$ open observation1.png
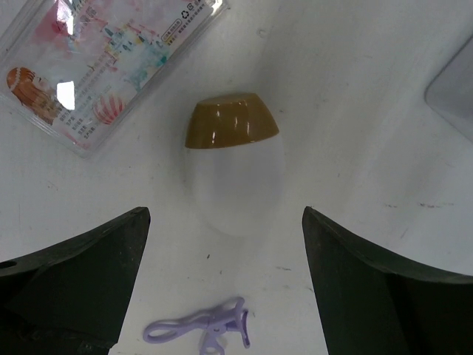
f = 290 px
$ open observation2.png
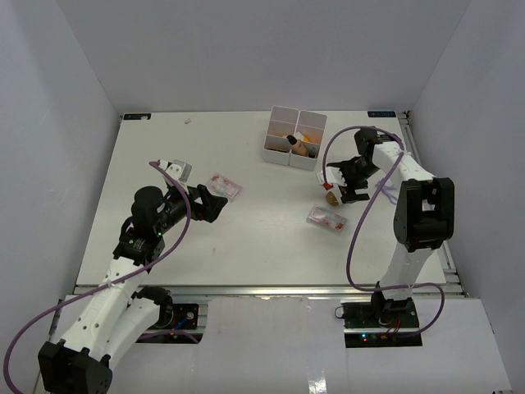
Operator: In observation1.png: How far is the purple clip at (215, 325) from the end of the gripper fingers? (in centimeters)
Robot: 15.4 centimeters
